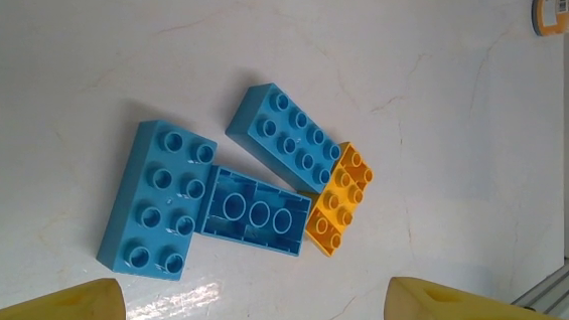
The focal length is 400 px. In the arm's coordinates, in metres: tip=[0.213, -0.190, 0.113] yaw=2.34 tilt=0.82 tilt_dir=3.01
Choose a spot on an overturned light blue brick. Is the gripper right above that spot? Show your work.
Overturned light blue brick: pixel (254, 210)
Where the gripper would land: (122, 245)
Gap right in the picture: about 0.069 m
Gap up in the picture: about 0.007 m
Picture right, in the arm's axes = (cos(yaw), sin(yaw)) = (cos(2.34), sin(2.34)) = (-0.696, 0.718)
Picture up, in the arm's axes = (-sin(yaw), cos(yaw)) = (-0.718, -0.696)
Move = gap right * picture right + gap up * picture up = 0.069 * (-0.696, 0.718) + 0.007 * (-0.718, -0.696) = (-0.053, 0.045) m
Target = tip + move = (0.213, -0.190) + (-0.053, 0.045) = (0.160, -0.145) m
Distance to move = sqrt((-0.053)^2 + 0.045^2) = 0.070 m
Lined up (within 0.02 m)? 0.070 >= 0.02, so no
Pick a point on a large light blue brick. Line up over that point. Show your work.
Large light blue brick: pixel (153, 202)
Where the gripper would land: (122, 245)
Gap right in the picture: about 0.013 m
Gap up in the picture: about 0.015 m
Picture right, in the arm's axes = (cos(yaw), sin(yaw)) = (cos(2.34), sin(2.34)) = (-0.696, 0.718)
Picture up, in the arm's axes = (-sin(yaw), cos(yaw)) = (-0.718, -0.696)
Move = gap right * picture right + gap up * picture up = 0.013 * (-0.696, 0.718) + 0.015 * (-0.718, -0.696) = (-0.020, -0.001) m
Target = tip + move = (0.213, -0.190) + (-0.020, -0.001) = (0.193, -0.191) m
Distance to move = sqrt((-0.020)^2 + (-0.001)^2) = 0.02002 m
Lined up already (within 0.02 m)? 0.02002 >= 0.02, so no
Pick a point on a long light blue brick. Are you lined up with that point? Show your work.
Long light blue brick: pixel (285, 137)
Where the gripper would land: (122, 245)
Gap right in the picture: about 0.085 m
Gap up in the picture: about 0.045 m
Picture right, in the arm's axes = (cos(yaw), sin(yaw)) = (cos(2.34), sin(2.34)) = (-0.696, 0.718)
Picture up, in the arm's axes = (-sin(yaw), cos(yaw)) = (-0.718, -0.696)
Move = gap right * picture right + gap up * picture up = 0.085 * (-0.696, 0.718) + 0.045 * (-0.718, -0.696) = (-0.091, 0.030) m
Target = tip + move = (0.213, -0.190) + (-0.091, 0.030) = (0.122, -0.160) m
Distance to move = sqrt((-0.091)^2 + 0.030^2) = 0.096 m
Lined up (within 0.02 m)? 0.096 >= 0.02, so no
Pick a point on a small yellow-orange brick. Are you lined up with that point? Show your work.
Small yellow-orange brick: pixel (339, 199)
Where the gripper would land: (122, 245)
Gap right in the picture: about 0.128 m
Gap up in the picture: about 0.008 m
Picture right, in the arm's axes = (cos(yaw), sin(yaw)) = (cos(2.34), sin(2.34)) = (-0.696, 0.718)
Picture up, in the arm's axes = (-sin(yaw), cos(yaw)) = (-0.718, -0.696)
Move = gap right * picture right + gap up * picture up = 0.128 * (-0.696, 0.718) + 0.008 * (-0.718, -0.696) = (-0.095, 0.086) m
Target = tip + move = (0.213, -0.190) + (-0.095, 0.086) = (0.118, -0.104) m
Distance to move = sqrt((-0.095)^2 + 0.086^2) = 0.128 m
Lined up (within 0.02 m)? 0.128 >= 0.02, so no
